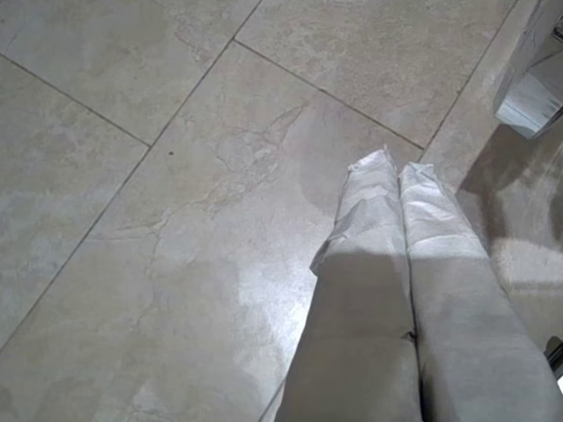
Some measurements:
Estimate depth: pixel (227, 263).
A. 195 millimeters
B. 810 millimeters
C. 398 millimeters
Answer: B
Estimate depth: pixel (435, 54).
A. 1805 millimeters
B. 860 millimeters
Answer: B
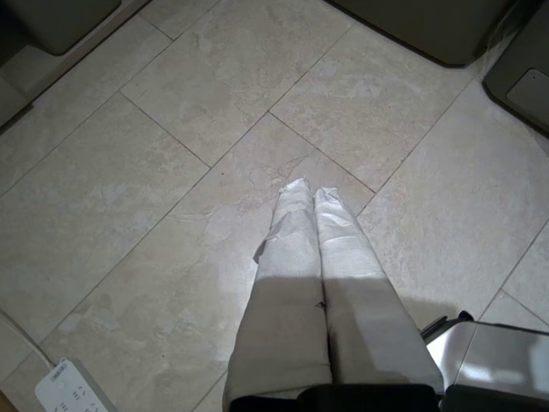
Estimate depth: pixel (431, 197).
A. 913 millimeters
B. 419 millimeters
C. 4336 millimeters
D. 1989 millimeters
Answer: A
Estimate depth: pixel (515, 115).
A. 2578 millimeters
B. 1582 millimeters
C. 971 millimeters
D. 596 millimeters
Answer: C
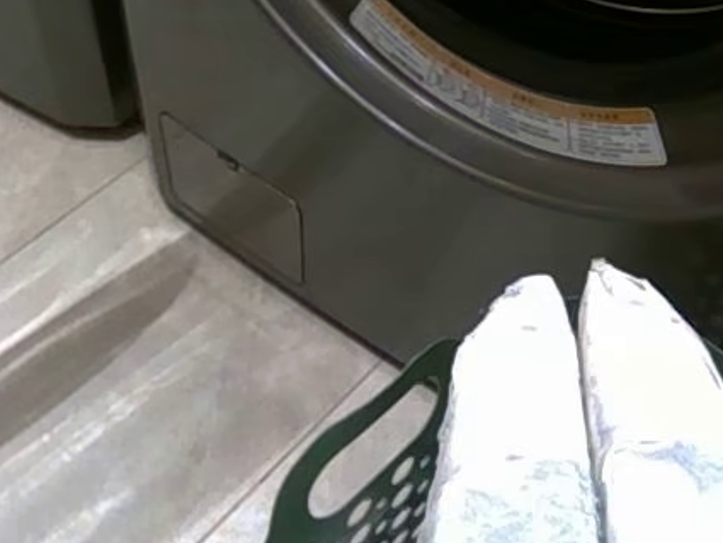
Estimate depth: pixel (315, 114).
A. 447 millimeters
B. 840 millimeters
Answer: B
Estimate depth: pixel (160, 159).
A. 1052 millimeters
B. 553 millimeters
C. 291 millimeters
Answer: A
